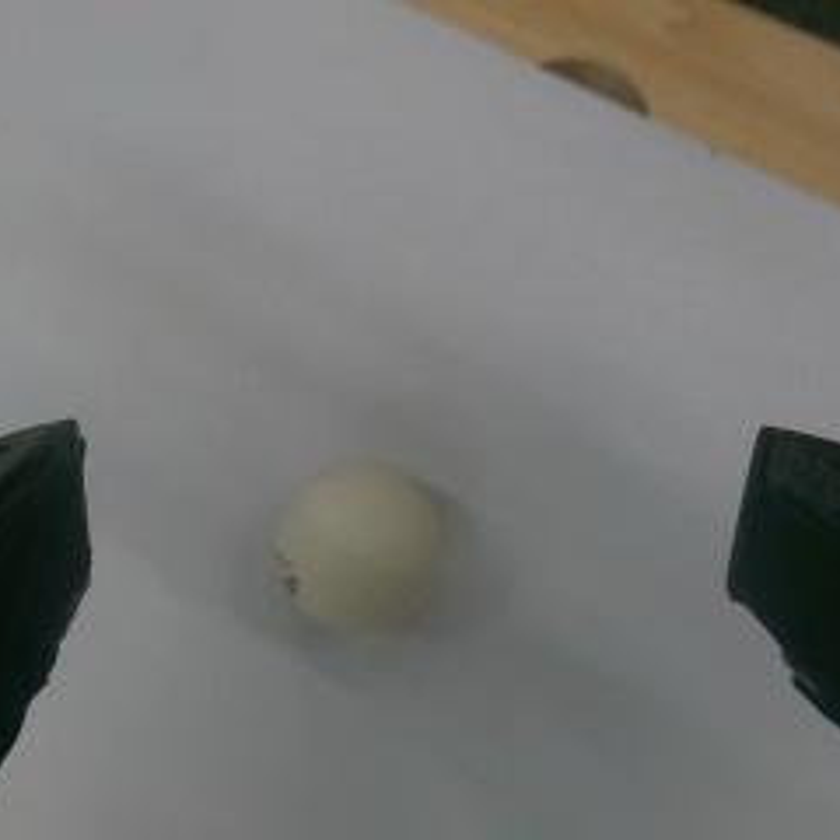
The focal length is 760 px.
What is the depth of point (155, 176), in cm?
24.9
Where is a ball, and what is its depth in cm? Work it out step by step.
Pixel: (362, 519)
Endpoints: (278, 547), (439, 547)
Size in the image = 439 - 278 = 161 px
True size: about 3.7 cm
Depth = focal length * true size / size in the image = 760 * 3.7 / 161 = 17.5 cm
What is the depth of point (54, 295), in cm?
23.2
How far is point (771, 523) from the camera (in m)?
0.084
